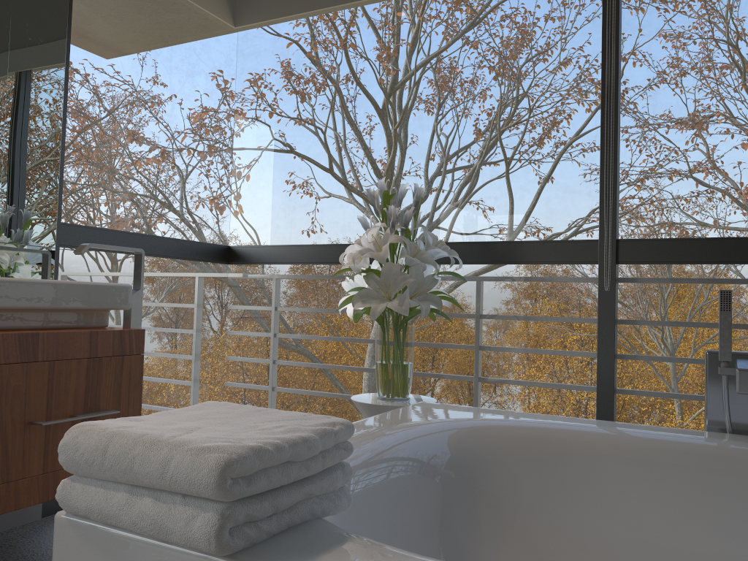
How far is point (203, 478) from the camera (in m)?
0.89
